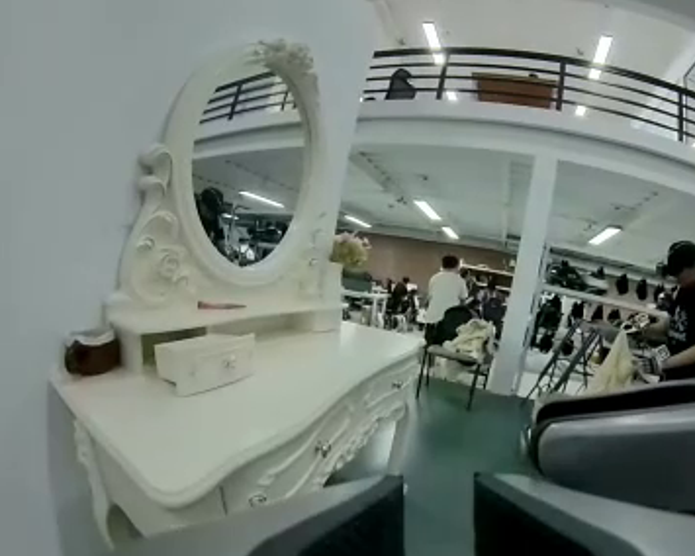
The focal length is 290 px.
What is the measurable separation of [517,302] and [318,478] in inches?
104.59

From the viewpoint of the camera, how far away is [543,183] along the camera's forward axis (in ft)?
8.02

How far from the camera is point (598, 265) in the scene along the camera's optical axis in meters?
2.57

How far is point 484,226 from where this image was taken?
155.38 inches

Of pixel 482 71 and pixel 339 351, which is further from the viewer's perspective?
pixel 482 71

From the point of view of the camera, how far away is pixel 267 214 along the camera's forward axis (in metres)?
4.56

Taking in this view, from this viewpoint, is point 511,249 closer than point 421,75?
No

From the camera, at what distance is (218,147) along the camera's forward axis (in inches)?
168.26

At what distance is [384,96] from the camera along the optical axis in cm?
347.9

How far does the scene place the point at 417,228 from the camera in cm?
453.9

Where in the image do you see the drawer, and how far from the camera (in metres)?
[204,363], 0.482 metres

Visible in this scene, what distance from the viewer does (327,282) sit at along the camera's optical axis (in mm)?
1202

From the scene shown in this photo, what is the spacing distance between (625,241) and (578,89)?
2.71m

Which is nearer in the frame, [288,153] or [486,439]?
[486,439]

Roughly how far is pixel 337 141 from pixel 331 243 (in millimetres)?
405

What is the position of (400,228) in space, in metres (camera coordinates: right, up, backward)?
(0.810, 0.806, -4.679)

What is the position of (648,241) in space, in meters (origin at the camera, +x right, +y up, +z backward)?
(4.607, 0.837, -3.148)

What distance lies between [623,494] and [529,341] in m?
3.01
